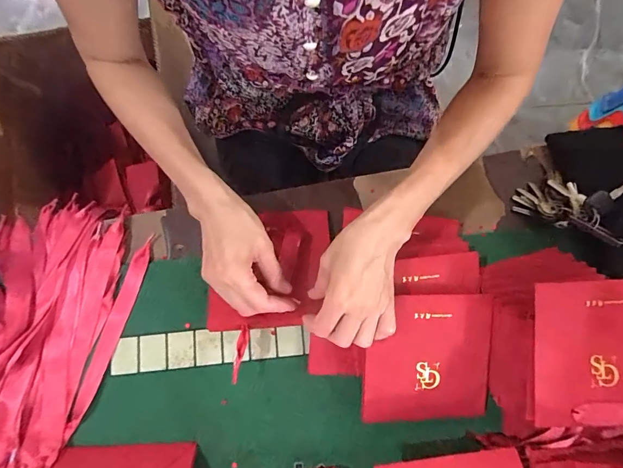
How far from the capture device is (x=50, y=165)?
0.878 metres

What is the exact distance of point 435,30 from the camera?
339 millimetres

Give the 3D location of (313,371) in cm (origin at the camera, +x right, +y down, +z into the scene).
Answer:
(0.3, 15.5, 40.7)

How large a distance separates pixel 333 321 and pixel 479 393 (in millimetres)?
198

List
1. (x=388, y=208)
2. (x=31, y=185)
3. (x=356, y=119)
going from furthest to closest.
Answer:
(x=31, y=185) > (x=356, y=119) > (x=388, y=208)

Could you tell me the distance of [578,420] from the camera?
0.340m

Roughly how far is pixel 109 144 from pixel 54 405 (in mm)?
607

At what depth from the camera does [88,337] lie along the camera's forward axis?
410 millimetres

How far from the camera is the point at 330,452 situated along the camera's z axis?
39.5 centimetres

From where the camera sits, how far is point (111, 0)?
1.119 ft

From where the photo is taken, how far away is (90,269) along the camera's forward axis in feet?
1.382

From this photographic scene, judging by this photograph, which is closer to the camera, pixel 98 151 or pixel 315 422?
pixel 315 422

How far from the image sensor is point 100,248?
1.399 feet

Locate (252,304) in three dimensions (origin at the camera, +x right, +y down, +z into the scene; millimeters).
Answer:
(-56, 67, 344)

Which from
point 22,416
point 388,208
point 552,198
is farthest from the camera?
point 552,198

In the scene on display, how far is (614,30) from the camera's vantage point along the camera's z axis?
1.068m

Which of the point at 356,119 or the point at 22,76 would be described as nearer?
the point at 356,119

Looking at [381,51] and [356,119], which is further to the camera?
[356,119]

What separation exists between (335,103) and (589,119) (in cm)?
82.0

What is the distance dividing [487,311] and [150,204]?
2.171ft

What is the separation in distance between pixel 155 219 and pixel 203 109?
0.695ft

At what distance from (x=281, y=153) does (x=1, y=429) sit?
44.9 cm

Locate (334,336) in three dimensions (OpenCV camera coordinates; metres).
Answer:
(0.023, 0.099, 0.345)
